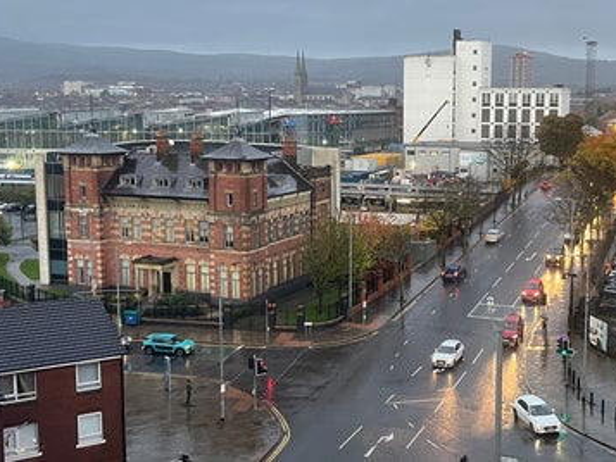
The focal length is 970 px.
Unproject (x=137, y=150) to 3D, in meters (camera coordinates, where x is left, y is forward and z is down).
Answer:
(12.08, 70.85, -5.71)

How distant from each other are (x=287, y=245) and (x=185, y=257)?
22.3ft

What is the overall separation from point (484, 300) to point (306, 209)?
14.1 meters

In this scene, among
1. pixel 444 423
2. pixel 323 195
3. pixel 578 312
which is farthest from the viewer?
pixel 323 195

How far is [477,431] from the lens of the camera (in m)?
38.1

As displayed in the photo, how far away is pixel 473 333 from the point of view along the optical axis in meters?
54.0

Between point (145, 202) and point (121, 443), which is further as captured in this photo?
point (145, 202)

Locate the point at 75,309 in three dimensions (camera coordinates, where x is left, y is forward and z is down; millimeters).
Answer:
(7770, 33614, 2635)

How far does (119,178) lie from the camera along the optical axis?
65.3 meters

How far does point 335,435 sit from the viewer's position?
38164mm

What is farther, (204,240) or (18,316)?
(204,240)

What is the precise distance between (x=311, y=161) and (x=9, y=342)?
46995 millimetres

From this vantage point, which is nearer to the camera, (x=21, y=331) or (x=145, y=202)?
(x=21, y=331)

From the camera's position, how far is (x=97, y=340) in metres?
32.7

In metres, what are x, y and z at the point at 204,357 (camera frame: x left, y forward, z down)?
(5.25, 50.61, 6.49)

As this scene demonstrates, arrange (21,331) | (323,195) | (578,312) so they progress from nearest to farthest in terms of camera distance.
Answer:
1. (21,331)
2. (578,312)
3. (323,195)

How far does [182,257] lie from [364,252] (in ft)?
38.3

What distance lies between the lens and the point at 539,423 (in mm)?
37190

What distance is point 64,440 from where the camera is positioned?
1254 inches

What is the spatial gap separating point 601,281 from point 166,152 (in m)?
30.2

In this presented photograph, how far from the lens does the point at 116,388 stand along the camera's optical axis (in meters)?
32.9

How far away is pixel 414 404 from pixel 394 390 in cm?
227

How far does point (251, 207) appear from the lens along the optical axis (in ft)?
198
